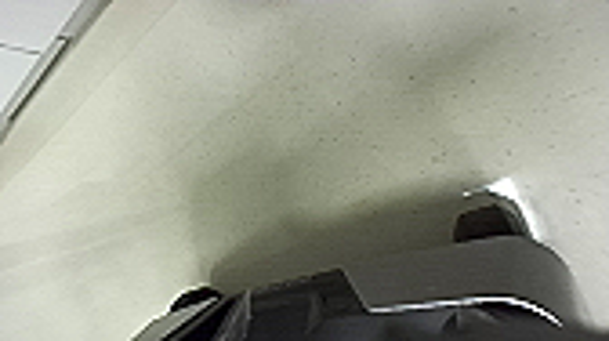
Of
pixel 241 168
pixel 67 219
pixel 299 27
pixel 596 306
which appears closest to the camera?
pixel 596 306

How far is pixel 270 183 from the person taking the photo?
676 mm

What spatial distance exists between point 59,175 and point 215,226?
638mm

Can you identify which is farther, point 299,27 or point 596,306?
point 299,27

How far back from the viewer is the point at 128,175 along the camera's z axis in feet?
2.877

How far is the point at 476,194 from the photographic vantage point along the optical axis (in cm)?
50.3

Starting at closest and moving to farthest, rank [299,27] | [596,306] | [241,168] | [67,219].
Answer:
[596,306]
[299,27]
[241,168]
[67,219]

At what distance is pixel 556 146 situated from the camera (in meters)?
0.454

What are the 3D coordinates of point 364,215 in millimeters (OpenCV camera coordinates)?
(109, 82, 589)

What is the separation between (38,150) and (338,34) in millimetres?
1075

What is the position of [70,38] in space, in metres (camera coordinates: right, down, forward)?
(-0.665, -0.377, 0.933)

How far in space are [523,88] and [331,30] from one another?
32.4 centimetres

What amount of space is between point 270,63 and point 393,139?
29.0 centimetres

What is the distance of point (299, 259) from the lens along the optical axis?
0.656 meters

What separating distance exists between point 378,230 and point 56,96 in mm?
1043

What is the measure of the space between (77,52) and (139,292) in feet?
2.295

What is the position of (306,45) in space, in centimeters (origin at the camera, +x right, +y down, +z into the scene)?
(0.5, -23.6, 62.0)

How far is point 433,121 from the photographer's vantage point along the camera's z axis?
1.737 ft

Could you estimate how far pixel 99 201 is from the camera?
94.4 cm

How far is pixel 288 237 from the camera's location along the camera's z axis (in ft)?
2.181

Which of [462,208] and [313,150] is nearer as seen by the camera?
[462,208]

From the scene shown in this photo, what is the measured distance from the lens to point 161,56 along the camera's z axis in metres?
0.789

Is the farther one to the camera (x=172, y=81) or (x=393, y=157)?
(x=172, y=81)
